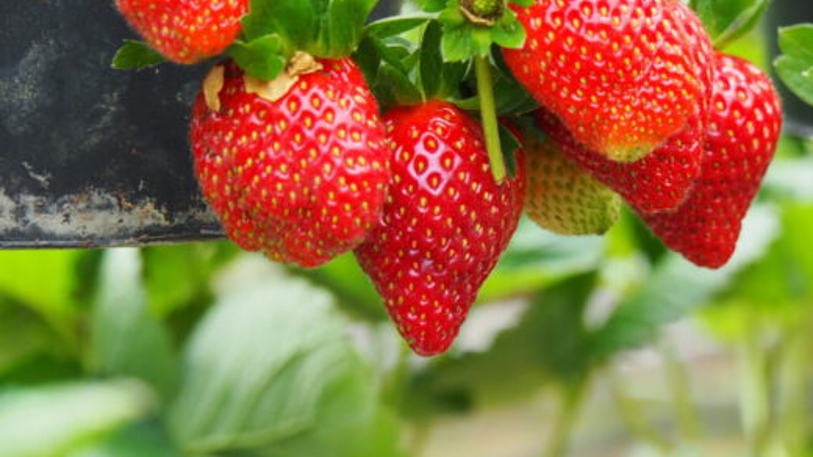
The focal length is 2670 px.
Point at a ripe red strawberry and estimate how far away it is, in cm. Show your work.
Pixel: (440, 223)
Endpoints: (424, 354), (449, 104)
Span in pixels = sqrt((449 - 424)^2 + (354 - 104)^2) = 251 px
Actual span: about 4.1 cm
Distance from the camera = focal length * actual span / span in pixels = 2670 * 4.1 / 251 = 43.6 cm
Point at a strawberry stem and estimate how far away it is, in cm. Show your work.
Pixel: (490, 118)
Endpoints: (480, 55), (499, 182)
Span in pixels = sqrt((499 - 480)^2 + (182 - 55)^2) = 128 px
Actual span: about 2.0 cm
Distance from the camera = focal length * actual span / span in pixels = 2670 * 2.0 / 128 = 41.7 cm
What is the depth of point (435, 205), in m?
0.43
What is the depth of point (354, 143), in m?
0.41
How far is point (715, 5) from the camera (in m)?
0.47
